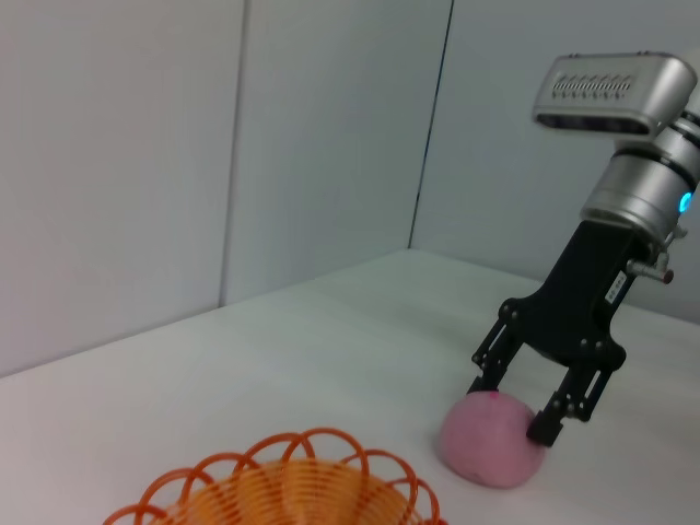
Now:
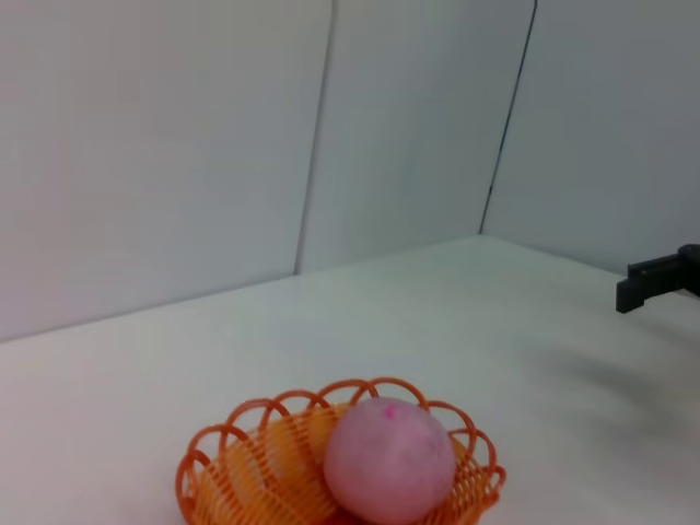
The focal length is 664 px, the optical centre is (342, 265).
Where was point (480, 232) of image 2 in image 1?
[408, 245]
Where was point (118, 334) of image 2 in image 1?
[22, 392]
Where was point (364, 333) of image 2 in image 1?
[295, 366]
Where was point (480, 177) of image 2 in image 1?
[405, 190]
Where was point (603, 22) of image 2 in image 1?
[516, 32]
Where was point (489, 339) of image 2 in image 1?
[424, 362]
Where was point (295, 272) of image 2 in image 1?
[220, 304]
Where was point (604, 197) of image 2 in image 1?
[526, 205]
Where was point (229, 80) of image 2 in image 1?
[132, 107]
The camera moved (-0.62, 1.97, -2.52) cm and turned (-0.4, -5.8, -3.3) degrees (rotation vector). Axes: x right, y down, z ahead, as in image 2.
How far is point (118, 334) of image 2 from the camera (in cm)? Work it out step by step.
Match in image 1: (22, 392)
Lens distortion: small
Corrected for the turn = (22, 392) rotated by (0.4, 5.8, 3.3) degrees = (95, 366)
Parallax in y = 366 - 334 = 32 px
Pixels from centre = 366 - 265 = 101 px
Depth = (focal length * move down - pixels from centre * move ahead) / parallax = (664 * 1.97 - 101 * (-2.52)) / 32 = (1308.08 - (-254.52)) / 32 = 1562.6 / 32 = 48.8 cm
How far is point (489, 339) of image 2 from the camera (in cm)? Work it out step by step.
Match in image 1: (424, 362)
Lens distortion: small
Corrected for the turn = (424, 362) rotated by (0.4, 5.8, 3.3) degrees = (487, 366)
Parallax in y = 366 - 339 = 27 px
Pixels from centre = 366 - 265 = 101 px
Depth = (focal length * move down - pixels from centre * move ahead) / parallax = (664 * 1.97 - 101 * (-2.52)) / 27 = (1308.08 - (-254.52)) / 27 = 1562.6 / 27 = 57.9 cm
